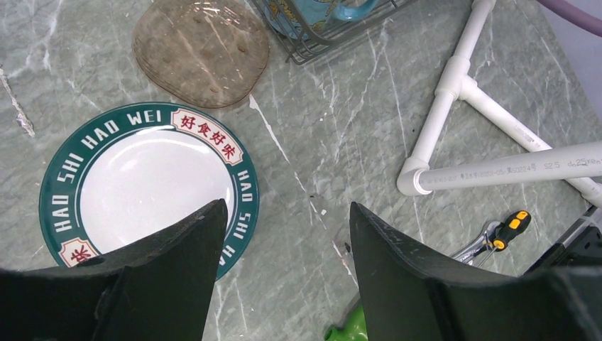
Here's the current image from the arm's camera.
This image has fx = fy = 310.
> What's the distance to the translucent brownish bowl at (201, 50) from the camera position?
around 37.2 cm
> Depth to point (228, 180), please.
around 34.0 cm
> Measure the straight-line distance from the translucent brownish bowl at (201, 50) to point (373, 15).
around 25.6 cm
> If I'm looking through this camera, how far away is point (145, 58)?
around 35.0 cm
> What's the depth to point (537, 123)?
around 53.6 cm
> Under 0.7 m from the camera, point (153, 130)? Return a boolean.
true
